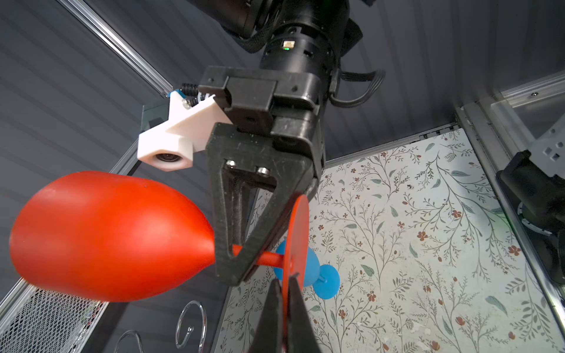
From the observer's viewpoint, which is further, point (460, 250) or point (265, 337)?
point (460, 250)

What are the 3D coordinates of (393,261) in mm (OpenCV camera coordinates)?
(244, 175, 435)

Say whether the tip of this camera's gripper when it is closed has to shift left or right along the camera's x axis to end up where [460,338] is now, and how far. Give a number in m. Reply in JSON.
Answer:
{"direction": "right", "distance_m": 0.290}

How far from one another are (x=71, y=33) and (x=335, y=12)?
2.371ft

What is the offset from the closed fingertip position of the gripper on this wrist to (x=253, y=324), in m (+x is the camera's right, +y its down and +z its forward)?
(-0.080, 0.335, 0.456)

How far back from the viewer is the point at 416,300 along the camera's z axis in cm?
37.9

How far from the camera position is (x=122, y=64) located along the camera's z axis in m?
0.59

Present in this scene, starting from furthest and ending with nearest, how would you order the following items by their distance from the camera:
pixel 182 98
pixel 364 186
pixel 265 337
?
1. pixel 364 186
2. pixel 182 98
3. pixel 265 337

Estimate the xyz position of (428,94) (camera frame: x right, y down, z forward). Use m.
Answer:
(0.386, -0.203, 0.522)

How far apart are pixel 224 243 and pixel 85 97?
0.65m

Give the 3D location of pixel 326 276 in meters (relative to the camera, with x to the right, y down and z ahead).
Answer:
(0.112, 0.238, 0.500)

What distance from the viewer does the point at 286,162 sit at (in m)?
0.11

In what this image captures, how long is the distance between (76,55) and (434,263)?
3.116 ft

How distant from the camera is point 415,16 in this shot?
0.41 metres

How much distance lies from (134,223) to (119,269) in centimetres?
2.4

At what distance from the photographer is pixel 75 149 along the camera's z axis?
46.5cm

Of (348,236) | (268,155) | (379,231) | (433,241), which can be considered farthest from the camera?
(348,236)

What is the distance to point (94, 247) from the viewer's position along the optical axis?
109mm

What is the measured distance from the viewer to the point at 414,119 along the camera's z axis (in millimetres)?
587

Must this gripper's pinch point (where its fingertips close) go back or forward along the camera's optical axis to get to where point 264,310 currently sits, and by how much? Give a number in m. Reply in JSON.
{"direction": "back", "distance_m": 0.021}

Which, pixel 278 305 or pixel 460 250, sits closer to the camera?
pixel 278 305

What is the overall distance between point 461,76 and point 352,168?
1.082 feet

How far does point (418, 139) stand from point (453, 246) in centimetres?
32.2

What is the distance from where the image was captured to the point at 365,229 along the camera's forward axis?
1.672 feet

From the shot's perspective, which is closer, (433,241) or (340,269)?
(433,241)

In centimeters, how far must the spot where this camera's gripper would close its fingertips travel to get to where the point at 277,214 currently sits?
3.3

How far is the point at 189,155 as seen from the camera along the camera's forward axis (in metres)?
0.16
